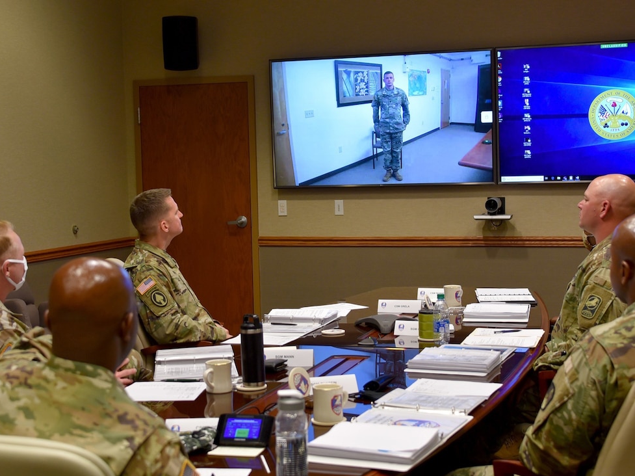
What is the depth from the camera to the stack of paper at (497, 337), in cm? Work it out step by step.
Edge pixels: (466, 337), (542, 338)
Real size across the view ≈ 29.7 cm
Size in pixels = √((542 - 466)² + (338 - 337)²) = 76 px
Focal length ≈ 800 px
Depth = focal length · real size / size in pixels = 800 · 29.7 / 76 = 312.6 cm
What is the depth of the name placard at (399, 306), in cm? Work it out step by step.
Edge pixels: (377, 306), (421, 307)
Real size across the view ≈ 20.9 cm
Size in pixels = √((421 - 377)² + (307 - 306)²) = 44 px
Depth = focal length · real size / size in pixels = 800 · 20.9 / 44 = 380.0 cm
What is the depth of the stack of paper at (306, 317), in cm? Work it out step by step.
Edge pixels: (266, 316), (338, 316)
Real size across the view ≈ 32.3 cm
Size in pixels = 338 - 266 = 72 px
Depth = focal length · real size / size in pixels = 800 · 32.3 / 72 = 358.9 cm
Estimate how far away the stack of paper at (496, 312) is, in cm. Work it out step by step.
Edge pixels: (463, 312), (529, 313)
Real size across the view ≈ 30.0 cm
Size in pixels = √((529 - 463)² + (313 - 312)²) = 66 px
Depth = focal length · real size / size in pixels = 800 · 30.0 / 66 = 363.6 cm
